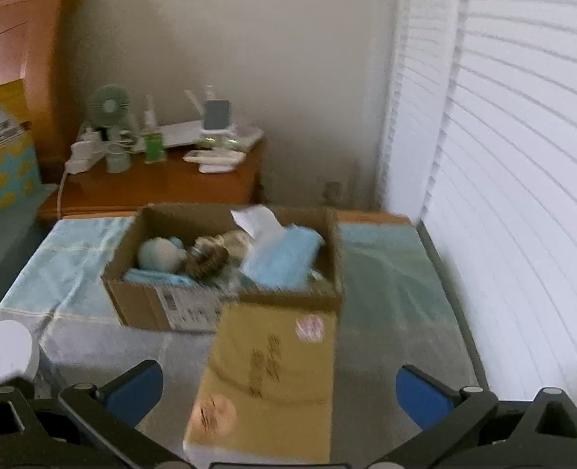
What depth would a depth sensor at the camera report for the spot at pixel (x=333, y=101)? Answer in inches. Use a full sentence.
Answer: From the lens, the spot at pixel (x=333, y=101) is about 37.2 inches away.
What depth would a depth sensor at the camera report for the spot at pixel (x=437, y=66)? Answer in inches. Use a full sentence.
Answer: From the lens, the spot at pixel (x=437, y=66) is about 21.4 inches away.
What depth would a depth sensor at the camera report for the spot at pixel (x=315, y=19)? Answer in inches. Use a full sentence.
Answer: From the lens, the spot at pixel (x=315, y=19) is about 32.4 inches away.
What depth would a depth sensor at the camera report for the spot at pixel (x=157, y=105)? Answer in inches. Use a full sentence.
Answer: From the lens, the spot at pixel (x=157, y=105) is about 37.3 inches away.
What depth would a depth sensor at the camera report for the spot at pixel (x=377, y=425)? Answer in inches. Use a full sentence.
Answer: From the lens, the spot at pixel (x=377, y=425) is about 10.3 inches away.
